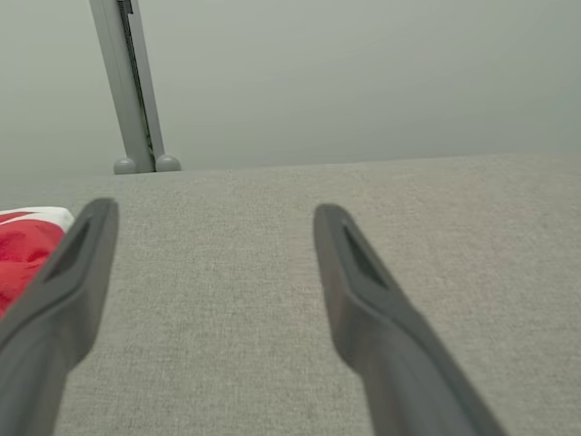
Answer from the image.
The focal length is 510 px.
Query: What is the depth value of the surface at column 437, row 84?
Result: 0.716 metres
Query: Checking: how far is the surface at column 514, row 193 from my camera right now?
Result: 0.430 metres
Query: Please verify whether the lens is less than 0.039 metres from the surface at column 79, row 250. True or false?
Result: False
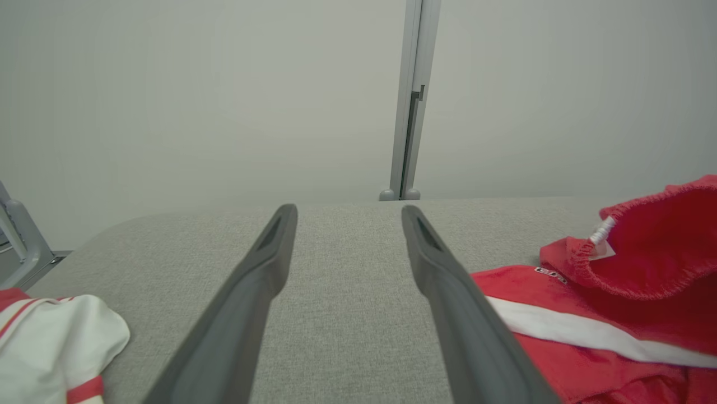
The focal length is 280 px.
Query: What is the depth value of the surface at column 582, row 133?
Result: 0.687 metres
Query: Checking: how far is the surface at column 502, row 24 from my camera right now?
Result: 0.556 metres
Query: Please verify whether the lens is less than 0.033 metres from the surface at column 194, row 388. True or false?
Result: False
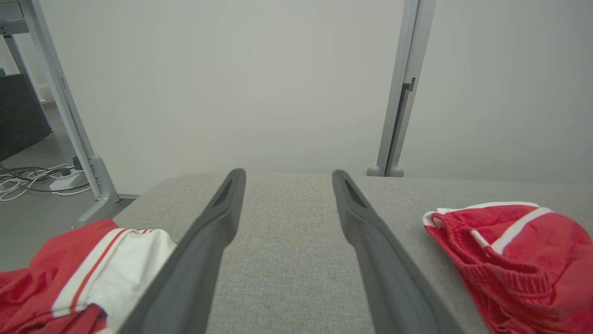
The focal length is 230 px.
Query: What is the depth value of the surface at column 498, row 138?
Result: 0.616 metres
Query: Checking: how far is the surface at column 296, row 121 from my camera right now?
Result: 0.652 metres
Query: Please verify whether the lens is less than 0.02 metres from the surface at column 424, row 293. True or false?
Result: False
